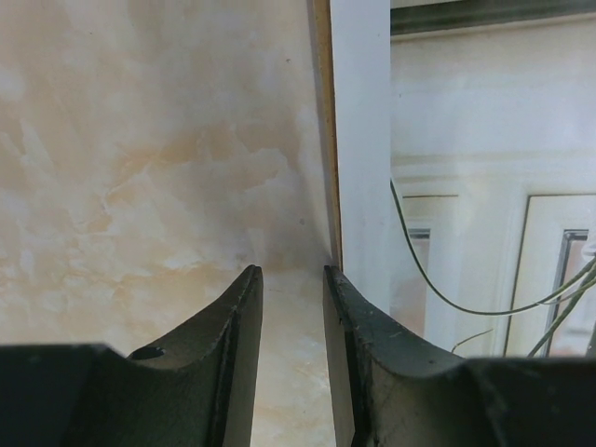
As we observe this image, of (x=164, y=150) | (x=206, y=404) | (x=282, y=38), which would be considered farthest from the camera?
(x=164, y=150)

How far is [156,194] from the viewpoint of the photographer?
154 millimetres

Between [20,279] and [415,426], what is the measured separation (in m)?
0.202

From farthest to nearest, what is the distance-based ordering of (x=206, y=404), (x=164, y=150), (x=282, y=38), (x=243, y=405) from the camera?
(x=164, y=150) > (x=282, y=38) > (x=243, y=405) > (x=206, y=404)

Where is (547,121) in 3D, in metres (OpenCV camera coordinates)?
(0.072, -0.030, 0.116)

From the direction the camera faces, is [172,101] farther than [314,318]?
No

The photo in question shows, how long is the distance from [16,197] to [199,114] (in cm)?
9.7

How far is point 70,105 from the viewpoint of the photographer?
147 mm

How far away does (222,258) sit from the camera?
0.160m

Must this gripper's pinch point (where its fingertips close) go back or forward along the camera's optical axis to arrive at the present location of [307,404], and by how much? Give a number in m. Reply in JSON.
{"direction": "forward", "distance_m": 0.032}

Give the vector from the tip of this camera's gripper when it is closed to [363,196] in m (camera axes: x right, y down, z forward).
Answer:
(0.024, -0.028, -0.012)

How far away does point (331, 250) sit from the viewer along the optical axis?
148 millimetres

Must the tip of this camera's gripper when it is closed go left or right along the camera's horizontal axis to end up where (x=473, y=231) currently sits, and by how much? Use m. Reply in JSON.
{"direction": "right", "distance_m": 0.060}

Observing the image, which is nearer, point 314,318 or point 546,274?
point 546,274

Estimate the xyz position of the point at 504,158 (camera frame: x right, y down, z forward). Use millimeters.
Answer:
(63, -20, 123)

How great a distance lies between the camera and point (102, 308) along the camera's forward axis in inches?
7.27

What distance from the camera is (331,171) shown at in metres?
0.137

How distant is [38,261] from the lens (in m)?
0.182

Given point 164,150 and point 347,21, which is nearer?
point 347,21

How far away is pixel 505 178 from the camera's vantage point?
125 millimetres

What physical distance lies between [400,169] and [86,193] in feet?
0.404

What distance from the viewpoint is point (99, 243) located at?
17.0 centimetres

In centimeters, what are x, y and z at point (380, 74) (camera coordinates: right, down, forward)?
(2.5, -4.5, 12.0)

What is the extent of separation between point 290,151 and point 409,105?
0.041m

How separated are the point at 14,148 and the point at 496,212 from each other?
0.602ft

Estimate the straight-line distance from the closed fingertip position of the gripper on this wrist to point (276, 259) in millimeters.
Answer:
10

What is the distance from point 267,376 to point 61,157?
12.6cm
